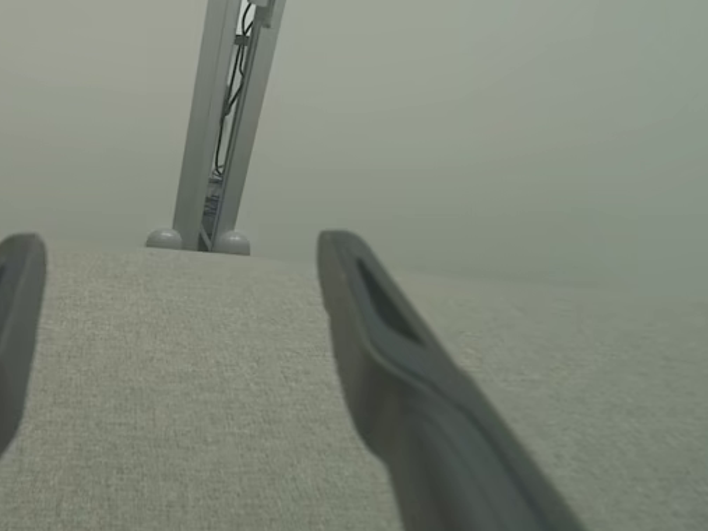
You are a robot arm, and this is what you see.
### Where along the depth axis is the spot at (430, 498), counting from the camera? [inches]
Its depth is about 2.9in.

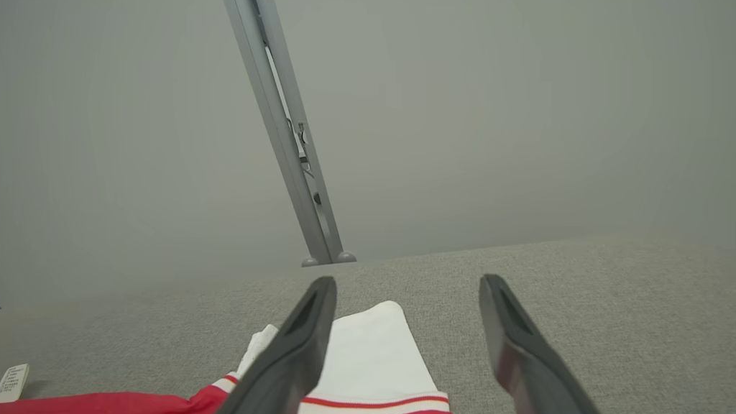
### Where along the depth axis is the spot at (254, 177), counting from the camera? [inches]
Its depth is about 27.8in.

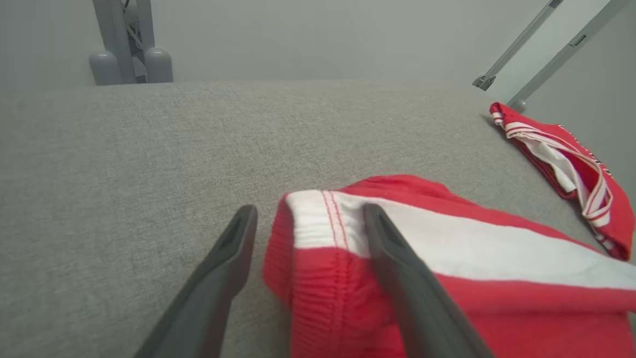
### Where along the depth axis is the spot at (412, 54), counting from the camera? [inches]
Its depth is about 27.4in.

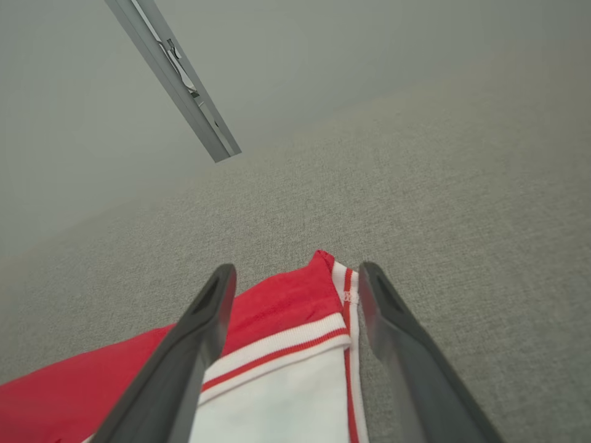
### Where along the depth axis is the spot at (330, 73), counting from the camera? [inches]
Its depth is about 24.1in.

